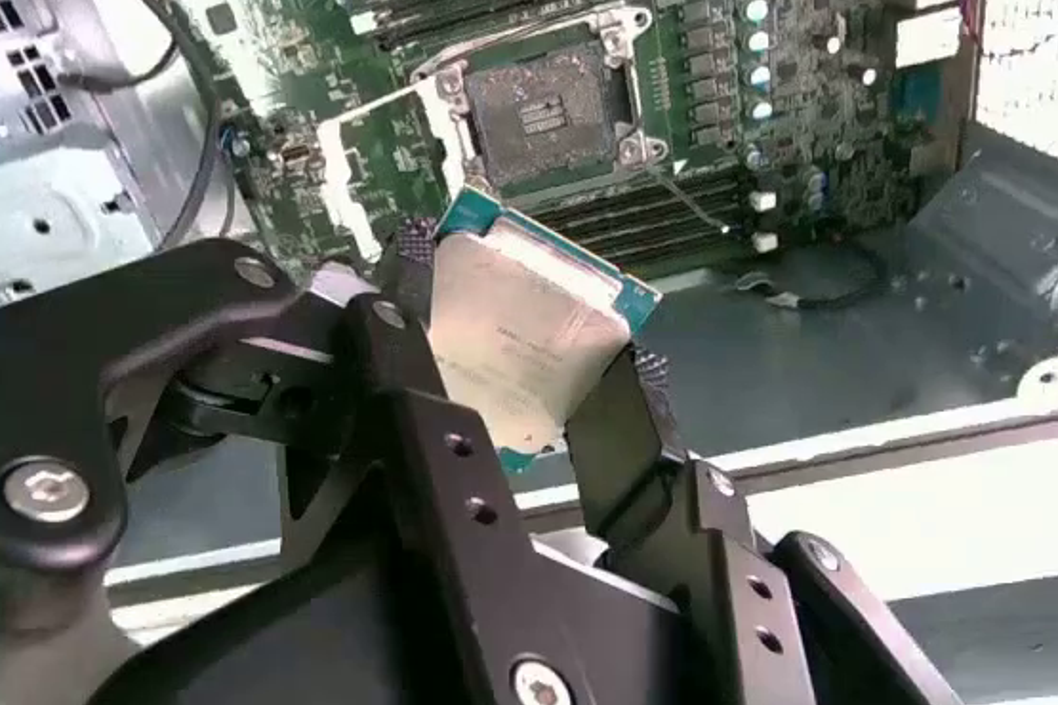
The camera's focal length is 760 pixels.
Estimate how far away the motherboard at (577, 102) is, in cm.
33.0
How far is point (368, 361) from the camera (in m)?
0.101
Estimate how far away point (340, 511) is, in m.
0.092
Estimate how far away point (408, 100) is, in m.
0.331
